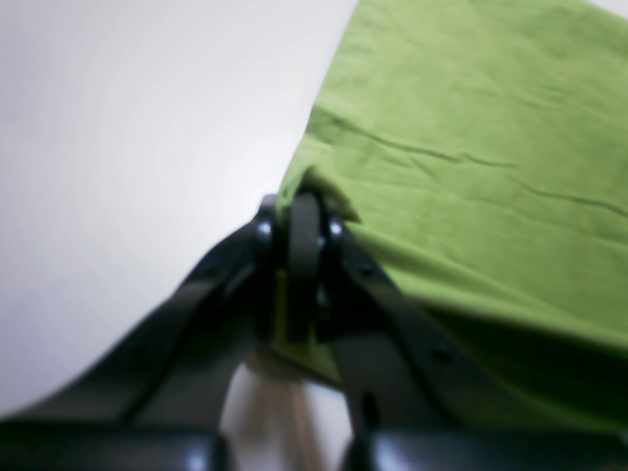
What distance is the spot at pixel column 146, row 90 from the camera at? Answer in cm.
approx. 19.3 centimeters

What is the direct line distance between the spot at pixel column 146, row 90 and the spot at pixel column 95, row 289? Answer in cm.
approx. 11.6 centimeters

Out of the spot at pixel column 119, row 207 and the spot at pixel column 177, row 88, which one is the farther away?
the spot at pixel column 177, row 88

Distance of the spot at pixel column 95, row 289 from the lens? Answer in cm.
approx. 14.3 centimeters

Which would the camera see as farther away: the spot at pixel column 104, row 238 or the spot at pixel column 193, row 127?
the spot at pixel column 193, row 127

